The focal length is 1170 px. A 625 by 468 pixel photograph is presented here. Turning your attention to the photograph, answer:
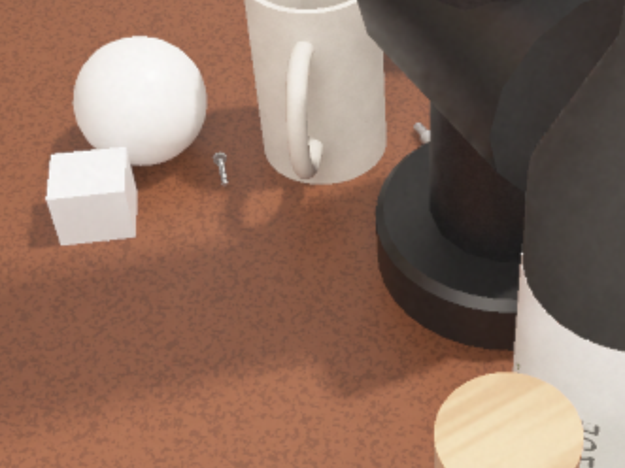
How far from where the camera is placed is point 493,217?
50.9 centimetres

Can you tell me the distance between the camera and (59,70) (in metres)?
0.70

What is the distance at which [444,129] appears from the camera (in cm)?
49.3

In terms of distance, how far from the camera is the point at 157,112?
597 mm

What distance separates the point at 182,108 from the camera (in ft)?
1.98

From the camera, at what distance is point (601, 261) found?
1.060 ft

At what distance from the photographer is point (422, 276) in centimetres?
52.7

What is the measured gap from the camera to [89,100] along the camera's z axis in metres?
0.60
